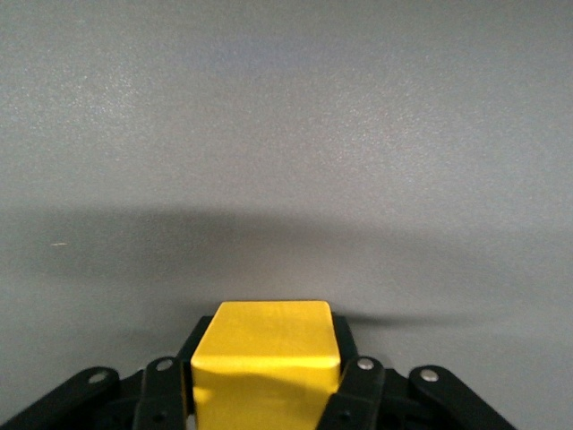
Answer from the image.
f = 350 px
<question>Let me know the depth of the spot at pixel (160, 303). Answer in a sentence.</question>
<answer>I'd estimate 15.2 cm.</answer>
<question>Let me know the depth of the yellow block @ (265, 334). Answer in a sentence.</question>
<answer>I'd estimate 12.5 cm.</answer>
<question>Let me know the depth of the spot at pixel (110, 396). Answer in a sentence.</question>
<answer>I'd estimate 10.6 cm.</answer>
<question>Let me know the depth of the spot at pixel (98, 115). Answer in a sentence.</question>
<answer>I'd estimate 14.3 cm.</answer>
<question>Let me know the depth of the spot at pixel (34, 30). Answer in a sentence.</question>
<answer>I'd estimate 14.0 cm.</answer>
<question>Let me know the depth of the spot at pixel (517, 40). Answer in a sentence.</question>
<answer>I'd estimate 14.2 cm.</answer>
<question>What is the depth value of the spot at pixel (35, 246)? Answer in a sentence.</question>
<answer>That's 14.9 cm.</answer>
